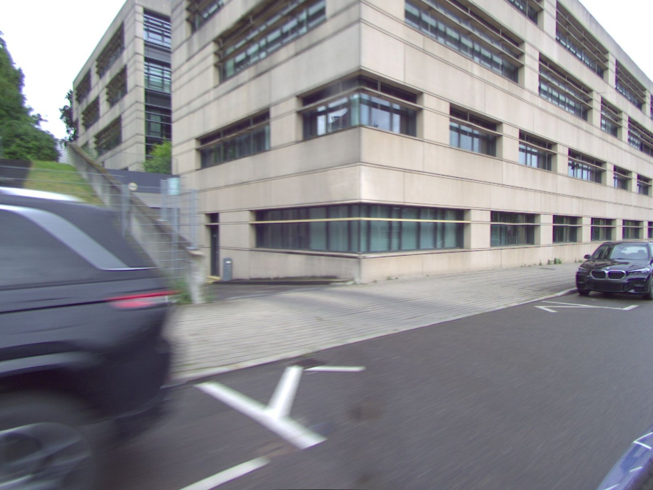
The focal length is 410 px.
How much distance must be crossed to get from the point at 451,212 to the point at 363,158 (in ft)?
23.4

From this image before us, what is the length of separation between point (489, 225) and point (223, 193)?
1307 cm

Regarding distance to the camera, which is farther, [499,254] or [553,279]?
[499,254]

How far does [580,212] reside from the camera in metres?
26.9

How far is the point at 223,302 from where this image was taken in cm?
915

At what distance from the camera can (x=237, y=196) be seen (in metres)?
19.4

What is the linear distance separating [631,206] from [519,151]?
22.4 meters

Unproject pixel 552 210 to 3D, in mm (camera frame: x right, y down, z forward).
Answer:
(13249, -1964, 23895)

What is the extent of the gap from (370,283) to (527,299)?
4367 millimetres

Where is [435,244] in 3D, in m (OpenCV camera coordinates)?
(4.61, -0.01, 17.29)

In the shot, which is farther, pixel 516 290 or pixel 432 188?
pixel 432 188

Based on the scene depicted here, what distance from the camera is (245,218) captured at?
746 inches

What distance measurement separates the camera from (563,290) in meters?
12.2

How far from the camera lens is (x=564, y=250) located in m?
25.3

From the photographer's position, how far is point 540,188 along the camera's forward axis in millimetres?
22720

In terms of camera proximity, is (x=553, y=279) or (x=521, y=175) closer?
(x=553, y=279)

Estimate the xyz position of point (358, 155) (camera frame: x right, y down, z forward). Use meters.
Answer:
(1.05, -2.82, 13.34)

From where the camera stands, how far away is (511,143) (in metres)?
20.3

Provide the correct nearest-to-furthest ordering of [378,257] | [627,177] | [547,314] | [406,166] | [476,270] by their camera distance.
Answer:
[547,314], [378,257], [406,166], [476,270], [627,177]

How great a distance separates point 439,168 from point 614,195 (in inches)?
944

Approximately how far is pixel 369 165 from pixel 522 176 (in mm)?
11726

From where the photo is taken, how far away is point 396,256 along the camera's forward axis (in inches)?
574

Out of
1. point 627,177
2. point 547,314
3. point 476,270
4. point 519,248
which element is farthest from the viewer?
point 627,177
